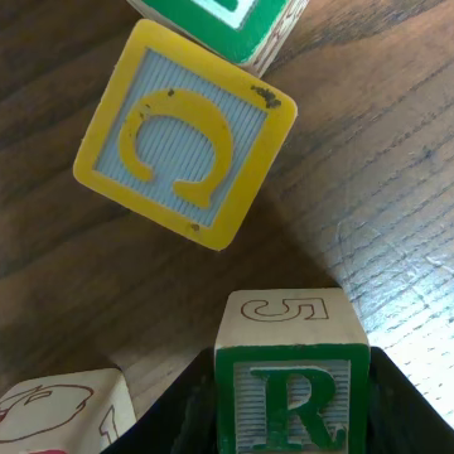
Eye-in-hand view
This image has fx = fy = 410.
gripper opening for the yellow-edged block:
1 inch
